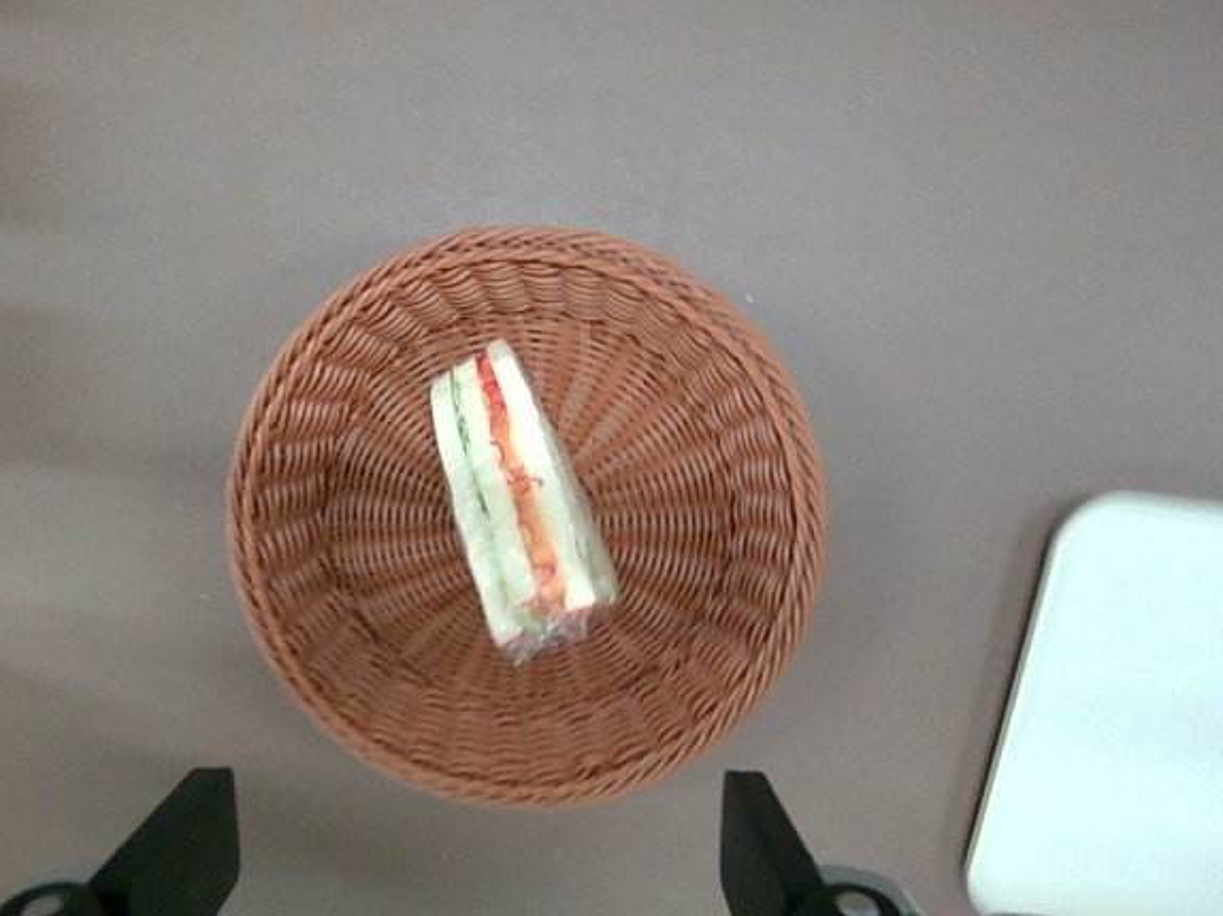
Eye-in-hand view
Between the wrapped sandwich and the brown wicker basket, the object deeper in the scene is the brown wicker basket.
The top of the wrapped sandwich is 5.2 inches above the table.
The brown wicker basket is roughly 11.4 inches across.
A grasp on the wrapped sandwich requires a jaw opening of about 2.2 inches.
